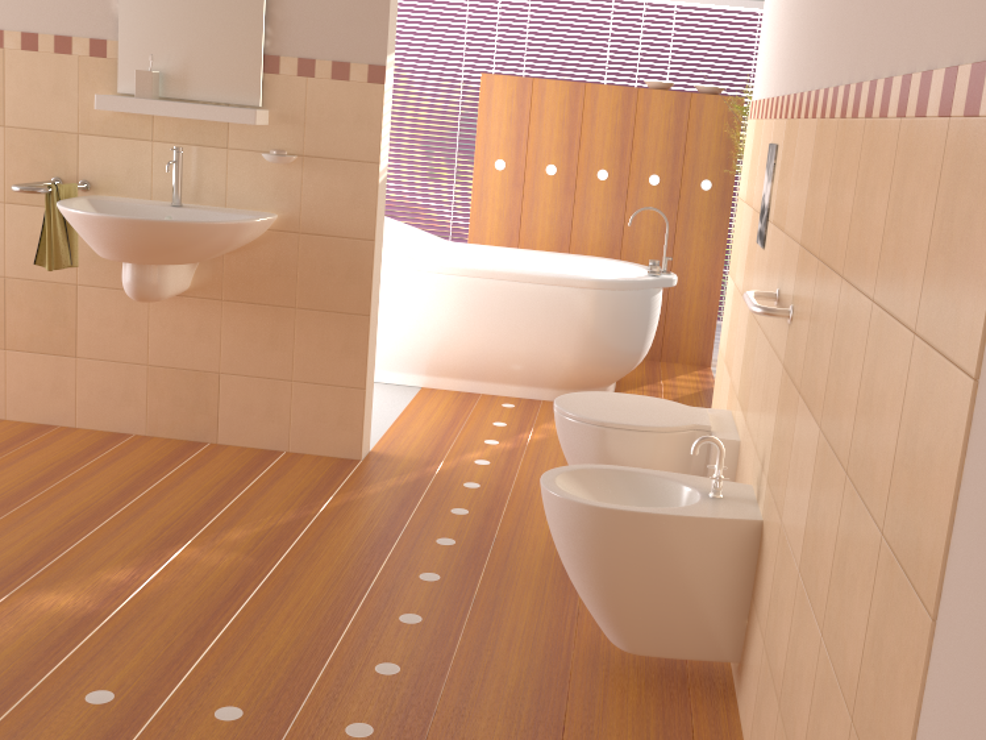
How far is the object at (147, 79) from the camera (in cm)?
394.2
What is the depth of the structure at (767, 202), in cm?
318.4
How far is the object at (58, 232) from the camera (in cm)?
397.2
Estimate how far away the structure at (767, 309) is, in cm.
264.1
